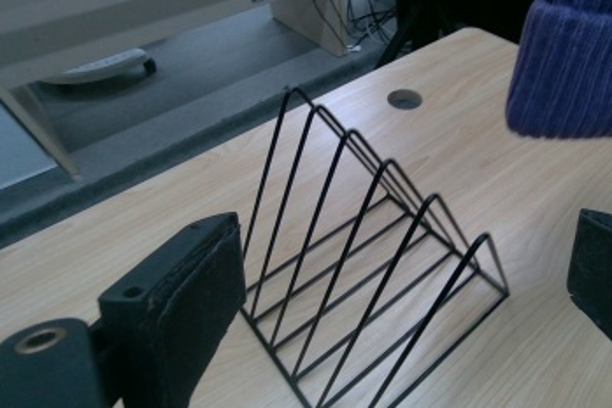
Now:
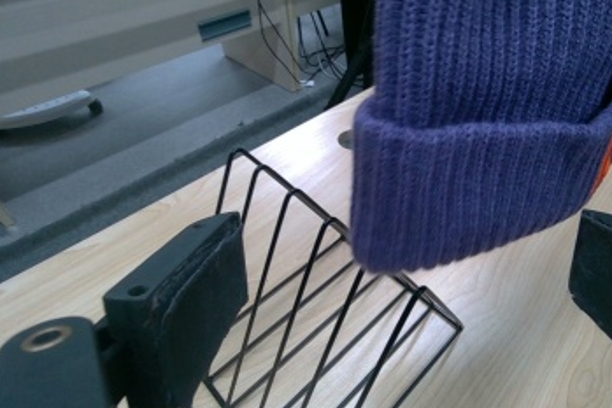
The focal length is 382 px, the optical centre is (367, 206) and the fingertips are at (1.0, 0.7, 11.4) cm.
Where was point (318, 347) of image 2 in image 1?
[362, 299]
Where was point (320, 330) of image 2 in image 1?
[364, 282]
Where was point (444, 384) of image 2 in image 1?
[487, 347]
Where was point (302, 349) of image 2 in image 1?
[346, 300]
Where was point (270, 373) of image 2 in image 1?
[314, 321]
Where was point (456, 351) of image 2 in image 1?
[501, 316]
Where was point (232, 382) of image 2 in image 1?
[276, 326]
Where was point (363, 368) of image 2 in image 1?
[406, 324]
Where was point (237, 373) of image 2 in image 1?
[281, 318]
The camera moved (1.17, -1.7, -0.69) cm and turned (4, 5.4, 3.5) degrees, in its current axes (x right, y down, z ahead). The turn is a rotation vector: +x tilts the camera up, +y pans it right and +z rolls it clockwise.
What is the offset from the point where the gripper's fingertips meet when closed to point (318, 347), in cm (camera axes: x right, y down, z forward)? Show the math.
Same point in image 1: (362, 299)
Lens distortion: small
With the camera's turn undone = (362, 299) rotated by (-4, -5.4, -3.5) degrees = (332, 330)
Shift in y = 330 - 347 = -17 px
Pixels from centre = 330 - 206 = 124 px
Depth = (focal length × move down - pixels from centre × move ahead) / shift = (382 × (-1.7) - 124 × (-0.69)) / (-17) = (-649.4 - (-85.56)) / (-17) = -563.84 / (-17) = 33.2 cm
Right of the camera = (x - centre x) × depth / focal length = (318 - 367) × 33.2 / 382 = -4.3 cm
Down from the camera = (y - centre y) × depth / focal length = (347 - 206) × 33.2 / 382 = 12.3 cm
From the fingertips = (right, down, depth) - fingertips = (-4.3, 12.3, 33.2) - (1.0, 0.7, 11.4) = (-5.3, 11.6, 21.8) cm
Between the fingers? no
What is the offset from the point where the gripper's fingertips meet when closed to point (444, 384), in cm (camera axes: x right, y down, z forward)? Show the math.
Same point in image 1: (487, 347)
Lens distortion: small
With the camera's turn undone = (487, 347) rotated by (-4, -5.4, -3.5) degrees = (460, 367)
Shift in y = 367 - 384 = -17 px
Pixels from centre = 367 - 206 = 161 px
Depth = (focal length × move down - pixels from centre × move ahead) / shift = (382 × (-1.7) - 161 × (-0.69)) / (-17) = (-649.4 - (-111.09)) / (-17) = -538.31 / (-17) = 31.7 cm
Right of the camera ≈ 6.5 cm
Down from the camera ≈ 14.8 cm
From the fingertips = (right, down, depth) - fingertips = (6.5, 14.8, 31.7) - (1.0, 0.7, 11.4) = (5.5, 14.1, 20.3) cm
Between the fingers? no
